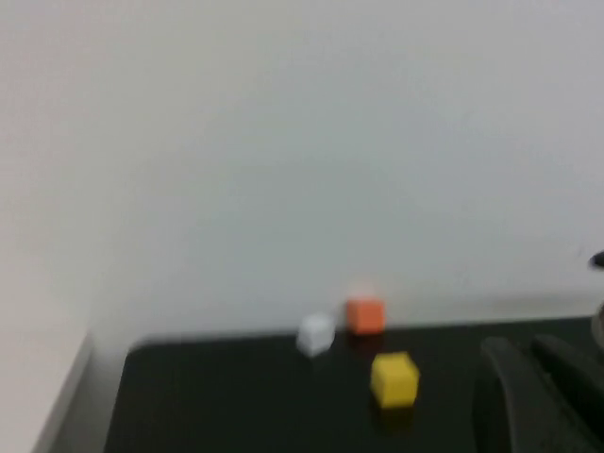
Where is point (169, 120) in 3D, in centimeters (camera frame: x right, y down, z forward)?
(-12.5, -11.0, 55.3)

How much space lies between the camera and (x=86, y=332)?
638mm

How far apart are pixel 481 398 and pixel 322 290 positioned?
0.549m

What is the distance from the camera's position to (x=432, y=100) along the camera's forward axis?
1.904 ft

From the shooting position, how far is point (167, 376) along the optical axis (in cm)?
58.7

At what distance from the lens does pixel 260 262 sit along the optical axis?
63.1 centimetres

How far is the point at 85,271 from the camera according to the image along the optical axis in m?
0.606

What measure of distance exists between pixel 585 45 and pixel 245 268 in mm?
420

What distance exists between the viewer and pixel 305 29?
1.756 feet

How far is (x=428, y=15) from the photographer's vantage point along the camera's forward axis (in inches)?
21.42

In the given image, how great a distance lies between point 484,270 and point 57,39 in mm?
516

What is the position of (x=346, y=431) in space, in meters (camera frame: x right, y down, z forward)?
(0.043, 0.178, 0.514)

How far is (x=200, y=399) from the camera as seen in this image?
0.555 metres

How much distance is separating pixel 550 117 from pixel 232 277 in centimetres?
38.1

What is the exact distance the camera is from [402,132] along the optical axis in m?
0.590

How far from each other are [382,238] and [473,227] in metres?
0.106

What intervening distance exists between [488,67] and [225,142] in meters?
0.274

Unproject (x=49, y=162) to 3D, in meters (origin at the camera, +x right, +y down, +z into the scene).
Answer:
(-0.241, -0.069, 0.557)
